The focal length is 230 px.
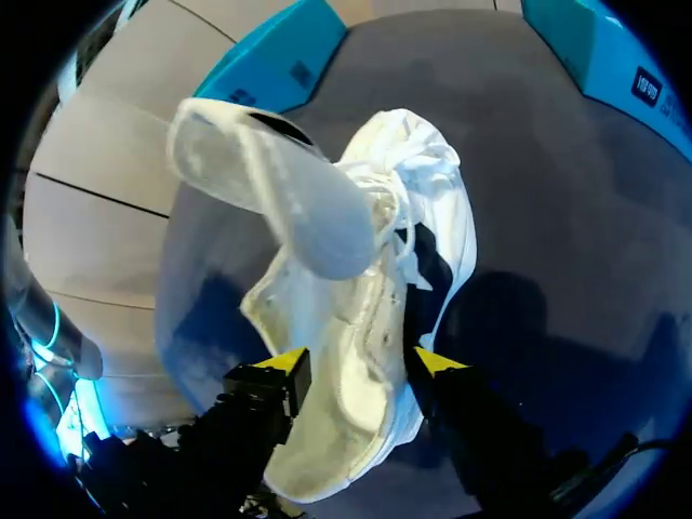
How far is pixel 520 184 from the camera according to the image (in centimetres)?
15.1

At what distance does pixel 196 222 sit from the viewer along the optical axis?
404mm

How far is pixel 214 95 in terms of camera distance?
254mm

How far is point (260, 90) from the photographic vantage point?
0.257m

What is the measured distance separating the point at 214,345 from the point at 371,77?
1.582 feet

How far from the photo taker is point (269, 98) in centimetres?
28.0

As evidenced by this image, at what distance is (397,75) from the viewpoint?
226 mm

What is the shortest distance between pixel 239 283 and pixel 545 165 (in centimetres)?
38.5

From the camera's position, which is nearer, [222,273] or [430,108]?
[430,108]

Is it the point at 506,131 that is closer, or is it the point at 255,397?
the point at 255,397

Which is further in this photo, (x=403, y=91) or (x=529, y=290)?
(x=403, y=91)

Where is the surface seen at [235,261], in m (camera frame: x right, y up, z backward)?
(-0.185, 0.007, -0.299)

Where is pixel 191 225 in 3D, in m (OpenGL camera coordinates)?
(-0.393, 0.094, -0.416)

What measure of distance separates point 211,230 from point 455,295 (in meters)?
0.410

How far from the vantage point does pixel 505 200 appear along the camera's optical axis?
15.7 centimetres

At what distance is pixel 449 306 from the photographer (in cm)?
16.7

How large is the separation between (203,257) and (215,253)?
2.07 inches

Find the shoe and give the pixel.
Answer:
(368, 356)
